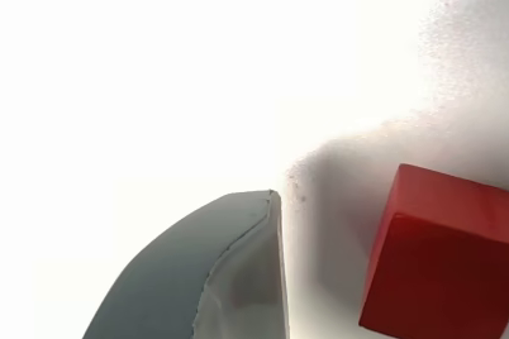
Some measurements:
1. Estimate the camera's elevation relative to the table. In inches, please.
about 6.2 inches
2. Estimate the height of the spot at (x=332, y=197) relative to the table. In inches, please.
about 0.0 inches
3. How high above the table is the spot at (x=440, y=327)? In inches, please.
about 1.7 inches
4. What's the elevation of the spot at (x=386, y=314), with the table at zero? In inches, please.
about 1.7 inches
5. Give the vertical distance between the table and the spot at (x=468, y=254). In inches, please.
about 1.6 inches
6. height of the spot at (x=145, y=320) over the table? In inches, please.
about 4.0 inches
